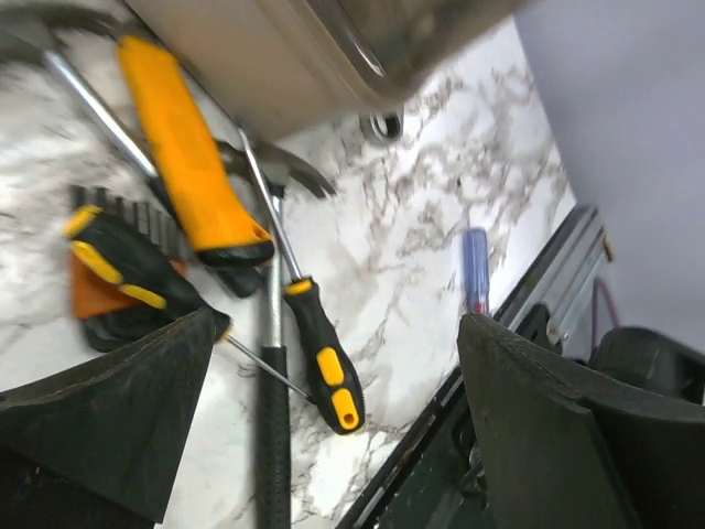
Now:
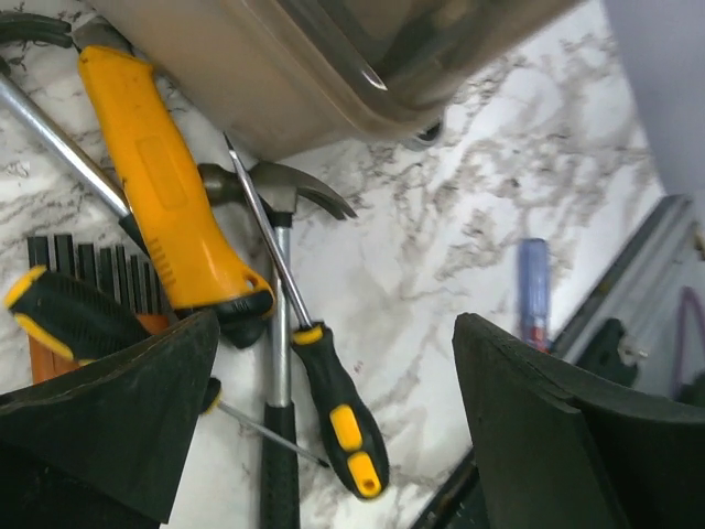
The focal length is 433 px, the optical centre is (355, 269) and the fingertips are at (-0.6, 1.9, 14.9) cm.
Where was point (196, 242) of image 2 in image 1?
[215, 198]
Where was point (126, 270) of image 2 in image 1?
[149, 222]
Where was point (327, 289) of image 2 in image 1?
[310, 256]
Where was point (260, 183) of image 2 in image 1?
[261, 159]
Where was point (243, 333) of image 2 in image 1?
[245, 284]
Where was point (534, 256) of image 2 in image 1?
[477, 244]
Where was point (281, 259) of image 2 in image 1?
[277, 222]
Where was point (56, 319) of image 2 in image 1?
[112, 247]
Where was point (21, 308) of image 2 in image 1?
[82, 236]
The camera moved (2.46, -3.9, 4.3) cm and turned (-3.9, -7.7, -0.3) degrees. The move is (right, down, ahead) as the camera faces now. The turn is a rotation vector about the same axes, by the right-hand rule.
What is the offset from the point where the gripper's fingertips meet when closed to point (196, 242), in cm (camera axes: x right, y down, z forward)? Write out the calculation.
In image 1: (215, 198)
Lens distortion: small
Corrected for the turn = (215, 198) rotated by (3.9, 7.7, 0.3) degrees = (276, 170)
Disparity in x = 276 - 196 = 80 px
Pixels from centre = 276 - 355 = -79 px
Depth = (focal length * move right - pixels from centre * move ahead) / disparity = (433 * 2.46 - (-79) * 4.3) / 80 = (1065.18 - (-339.7)) / 80 = 1404.88 / 80 = 17.6 cm
Right of the camera = (x - centre x) * depth / focal length = (196 - 355) * 17.6 / 433 = -6.5 cm
Down from the camera = (y - centre y) * depth / focal length = (242 - 269) * 17.6 / 433 = -1.1 cm
From the fingertips = (right, down, depth) - fingertips = (-6.5, -1.1, 17.6) - (-0.6, 1.9, 14.9) = (-5.9, -3.0, 2.7) cm
Would closing now pinch that exact spot? no
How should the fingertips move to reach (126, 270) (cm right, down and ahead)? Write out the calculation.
In image 1: (149, 222)
Lens distortion: small
Corrected for the turn = (149, 222) rotated by (3.9, 7.7, 0.3) degrees = (215, 194)
Disparity in x = 215 - 126 = 89 px
Pixels from centre = 215 - 355 = -140 px
Depth = (focal length * move right - pixels from centre * move ahead) / disparity = (433 * 2.46 - (-140) * 4.3) / 89 = (1065.18 - (-602)) / 89 = 1667.18 / 89 = 18.7 cm
Right of the camera: about -10.0 cm
Down from the camera: about 0.0 cm
From the fingertips = (right, down, depth) - fingertips = (-10.0, 0.0, 18.7) - (-0.6, 1.9, 14.9) = (-9.4, -1.9, 3.8) cm
Would closing now pinch that exact spot? no
